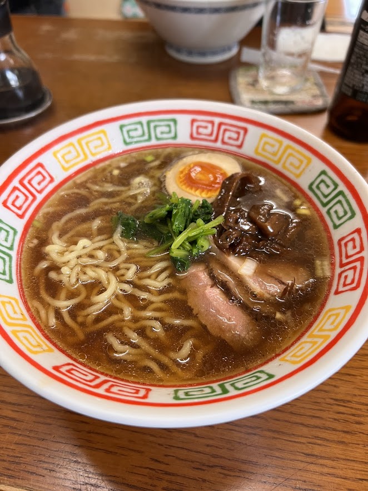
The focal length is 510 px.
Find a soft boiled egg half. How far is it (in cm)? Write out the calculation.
Pixel: (200, 175)
Opposite edges: (165, 186), (238, 164)
Apparent span = √((238 − 165)² + (186 − 164)²) = 76 px
Actual span ≈ 5.4 cm
Depth = focal length × actual span ÷ apparent span = 510 × 5.4 ÷ 76 = 36.2 cm
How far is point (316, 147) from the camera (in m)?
0.329
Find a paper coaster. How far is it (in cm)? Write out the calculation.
Pixel: (276, 102)
Opposite edges: (230, 87), (329, 100)
Apparent span = √((329 − 230)² + (100 − 87)²) = 100 px
Actual span ≈ 8.8 cm
Depth = focal length × actual span ÷ apparent span = 510 × 8.8 ÷ 100 = 44.9 cm
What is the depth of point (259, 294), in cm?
30.0
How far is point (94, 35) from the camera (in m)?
0.549
